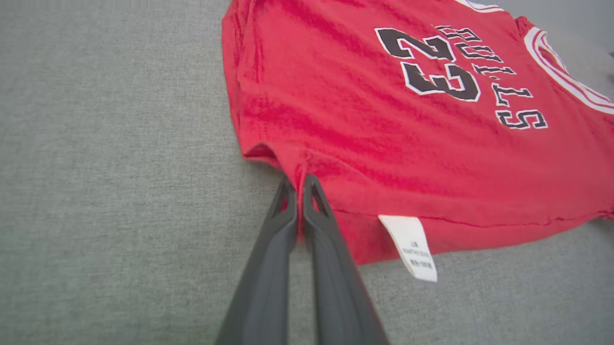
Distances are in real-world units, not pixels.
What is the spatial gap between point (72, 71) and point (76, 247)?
0.414 feet

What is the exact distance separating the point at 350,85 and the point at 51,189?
8.17 inches

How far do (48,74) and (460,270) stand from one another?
12.16 inches

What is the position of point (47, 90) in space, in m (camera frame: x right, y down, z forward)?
(-0.174, -0.051, 0.148)

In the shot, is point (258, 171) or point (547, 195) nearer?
point (258, 171)

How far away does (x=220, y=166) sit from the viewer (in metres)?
0.144

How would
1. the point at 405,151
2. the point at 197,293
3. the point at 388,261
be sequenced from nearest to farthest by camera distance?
1. the point at 197,293
2. the point at 388,261
3. the point at 405,151

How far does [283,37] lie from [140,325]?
22.1 cm

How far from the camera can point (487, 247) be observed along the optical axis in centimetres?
15.6

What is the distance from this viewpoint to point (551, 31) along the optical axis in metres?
0.347

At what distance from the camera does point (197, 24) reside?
19.7cm

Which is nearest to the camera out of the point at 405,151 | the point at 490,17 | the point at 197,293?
the point at 197,293

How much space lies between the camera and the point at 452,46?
0.249 m

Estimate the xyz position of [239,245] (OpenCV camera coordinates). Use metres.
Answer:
(-0.037, 0.044, 0.130)

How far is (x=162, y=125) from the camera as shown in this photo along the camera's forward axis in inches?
5.88

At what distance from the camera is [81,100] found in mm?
148

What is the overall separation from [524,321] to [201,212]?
8.50 inches

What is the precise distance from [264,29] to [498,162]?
0.738ft

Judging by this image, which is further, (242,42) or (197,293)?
(242,42)

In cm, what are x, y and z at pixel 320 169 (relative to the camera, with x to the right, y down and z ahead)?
(0.9, 0.2, 14.5)

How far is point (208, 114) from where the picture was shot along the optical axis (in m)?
0.158

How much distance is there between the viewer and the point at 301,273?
12.8cm

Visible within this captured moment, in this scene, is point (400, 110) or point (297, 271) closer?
point (297, 271)
